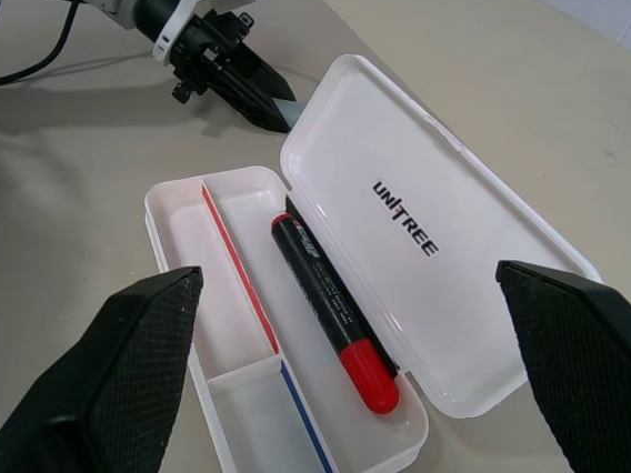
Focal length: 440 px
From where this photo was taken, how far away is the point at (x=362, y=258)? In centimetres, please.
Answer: The distance between the lens and the point at (x=362, y=258) is 23.2 centimetres.
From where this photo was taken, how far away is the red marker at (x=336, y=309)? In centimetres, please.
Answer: The distance between the lens and the red marker at (x=336, y=309) is 21.9 centimetres.
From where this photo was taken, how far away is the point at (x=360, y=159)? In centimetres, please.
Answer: The distance between the lens and the point at (x=360, y=159) is 23.6 centimetres.
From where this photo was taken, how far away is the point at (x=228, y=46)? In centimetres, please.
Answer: The distance between the lens and the point at (x=228, y=46) is 33.0 centimetres.
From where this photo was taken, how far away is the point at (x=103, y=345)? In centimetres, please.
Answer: The distance between the lens and the point at (x=103, y=345) is 6.5 centimetres.
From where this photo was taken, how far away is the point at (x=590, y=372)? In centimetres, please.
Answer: The distance between the lens and the point at (x=590, y=372) is 6.9 centimetres.
